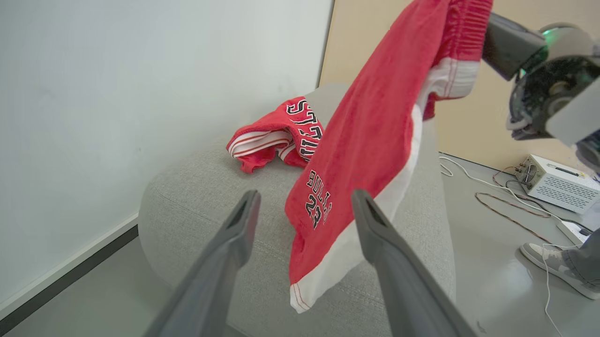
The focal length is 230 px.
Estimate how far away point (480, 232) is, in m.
0.89
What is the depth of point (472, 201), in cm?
105.8
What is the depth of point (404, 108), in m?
0.13
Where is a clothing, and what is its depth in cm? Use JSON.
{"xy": [284, 135], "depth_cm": 41.1}
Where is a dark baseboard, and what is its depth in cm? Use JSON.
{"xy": [88, 265], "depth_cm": 55.3}
